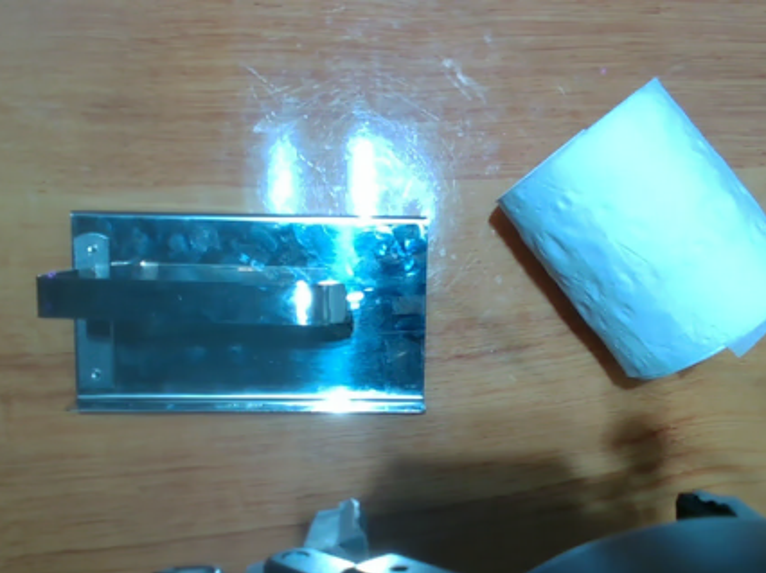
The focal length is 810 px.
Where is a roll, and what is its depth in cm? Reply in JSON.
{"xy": [657, 229], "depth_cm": 33.9}
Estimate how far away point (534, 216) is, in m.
0.362
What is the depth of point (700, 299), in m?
0.338
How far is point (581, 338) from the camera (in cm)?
42.6
